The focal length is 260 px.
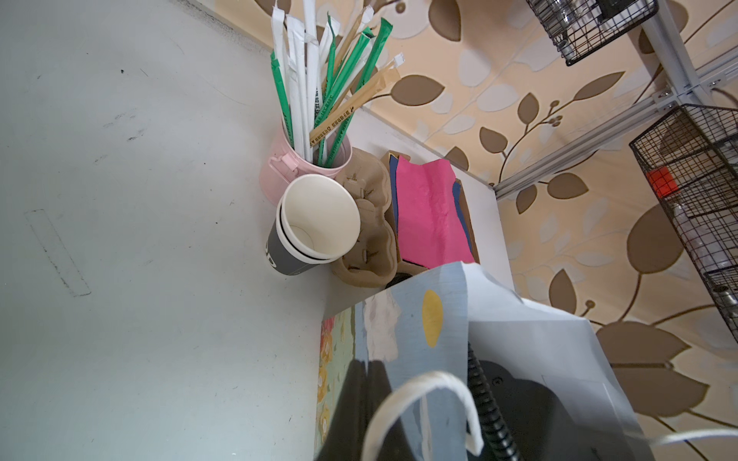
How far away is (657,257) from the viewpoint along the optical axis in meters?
0.509

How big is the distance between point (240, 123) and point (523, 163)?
0.732 m

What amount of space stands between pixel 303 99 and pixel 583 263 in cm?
70.5

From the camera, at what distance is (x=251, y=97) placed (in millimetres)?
422

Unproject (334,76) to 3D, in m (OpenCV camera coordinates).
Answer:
(-0.037, -0.158, 0.282)

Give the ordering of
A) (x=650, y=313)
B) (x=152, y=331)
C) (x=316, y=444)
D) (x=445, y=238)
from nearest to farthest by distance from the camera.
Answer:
(x=152, y=331)
(x=316, y=444)
(x=445, y=238)
(x=650, y=313)

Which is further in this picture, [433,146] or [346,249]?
[433,146]

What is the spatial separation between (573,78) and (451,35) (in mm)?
284

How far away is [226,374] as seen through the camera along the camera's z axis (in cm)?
27.9

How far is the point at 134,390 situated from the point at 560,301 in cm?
79.7

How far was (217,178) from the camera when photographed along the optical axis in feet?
1.136

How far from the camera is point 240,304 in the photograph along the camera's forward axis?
12.18 inches

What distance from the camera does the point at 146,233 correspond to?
28.3 centimetres

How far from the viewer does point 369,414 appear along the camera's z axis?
0.231ft

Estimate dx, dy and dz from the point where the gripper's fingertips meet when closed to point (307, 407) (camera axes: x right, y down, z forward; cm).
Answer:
(-7.2, 15.0, 21.4)

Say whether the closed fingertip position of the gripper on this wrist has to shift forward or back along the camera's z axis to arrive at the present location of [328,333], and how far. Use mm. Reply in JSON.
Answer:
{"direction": "forward", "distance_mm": 222}

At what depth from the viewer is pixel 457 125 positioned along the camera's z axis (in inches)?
25.39

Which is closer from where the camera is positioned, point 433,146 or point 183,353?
point 183,353

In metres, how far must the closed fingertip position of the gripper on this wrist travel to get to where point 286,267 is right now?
0.235

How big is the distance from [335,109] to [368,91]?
0.190ft

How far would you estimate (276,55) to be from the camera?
0.805ft

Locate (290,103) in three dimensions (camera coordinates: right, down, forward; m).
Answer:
(-0.082, -0.126, 0.272)

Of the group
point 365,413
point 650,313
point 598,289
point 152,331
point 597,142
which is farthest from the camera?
point 597,142

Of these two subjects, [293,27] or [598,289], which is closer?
[293,27]

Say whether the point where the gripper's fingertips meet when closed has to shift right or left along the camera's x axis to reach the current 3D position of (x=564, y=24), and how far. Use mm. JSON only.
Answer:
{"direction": "right", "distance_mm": 245}

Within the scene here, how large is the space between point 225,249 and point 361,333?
210mm

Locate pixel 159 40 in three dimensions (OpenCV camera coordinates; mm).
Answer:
(-300, -256, 370)
